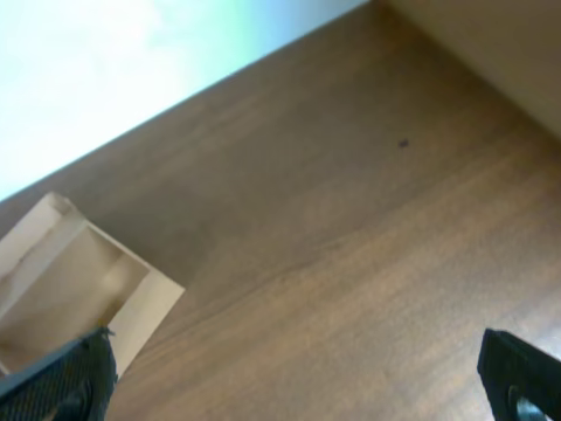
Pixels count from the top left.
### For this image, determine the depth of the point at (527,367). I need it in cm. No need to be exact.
7 cm.

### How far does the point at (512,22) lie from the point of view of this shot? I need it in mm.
542 mm.

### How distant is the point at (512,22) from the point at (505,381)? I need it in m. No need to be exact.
0.63 m.

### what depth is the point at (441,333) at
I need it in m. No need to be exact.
0.48 m.

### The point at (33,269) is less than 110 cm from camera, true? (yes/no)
Yes.

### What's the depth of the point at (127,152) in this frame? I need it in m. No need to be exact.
0.72 m.

